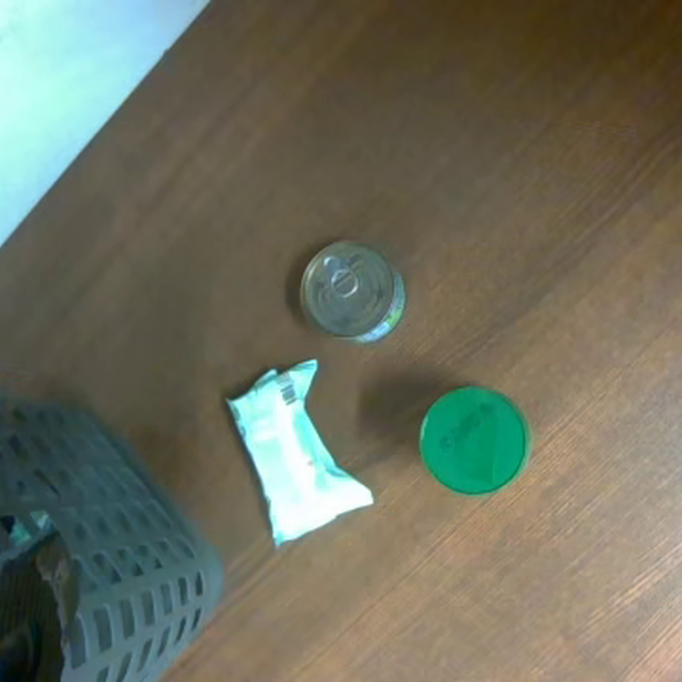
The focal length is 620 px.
Teleop here, how wide is the green-lidded jar at (476, 436) so I can set the jaws?
Options: 47 millimeters | 92 millimeters | 65 millimeters
=> 65 millimeters
How much distance lies between the pale mint packet at (311, 491) and the green-lidded jar at (476, 436), point to point?
Options: 145 millimeters | 287 millimeters
=> 145 millimeters
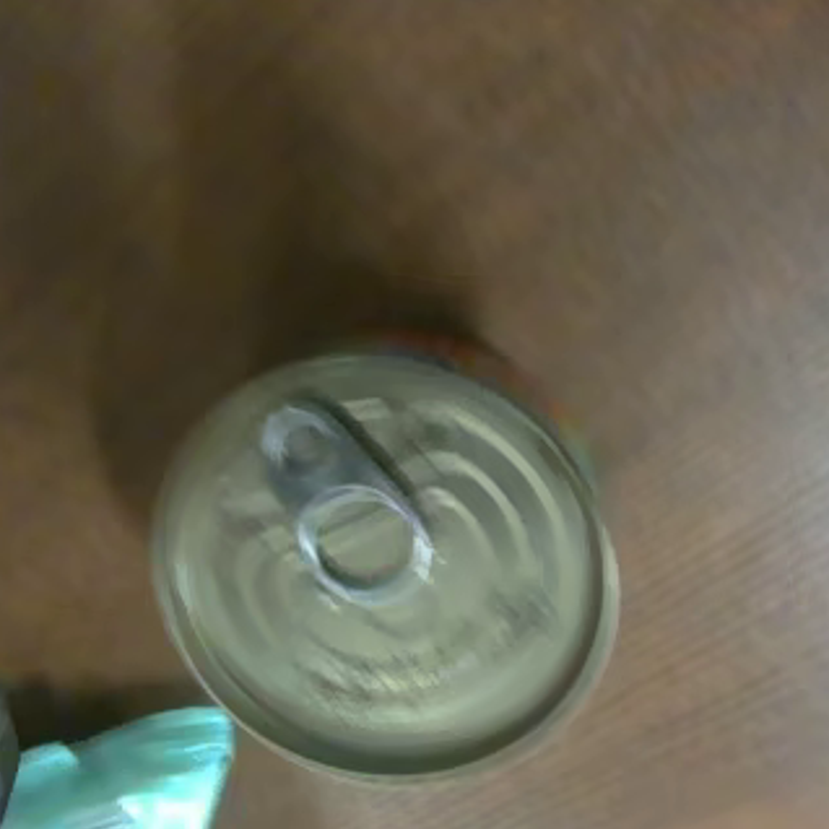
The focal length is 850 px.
Teleop here, how wide is the can so I can set the jaws?
Options: 127 millimeters | 74 millimeters
=> 74 millimeters
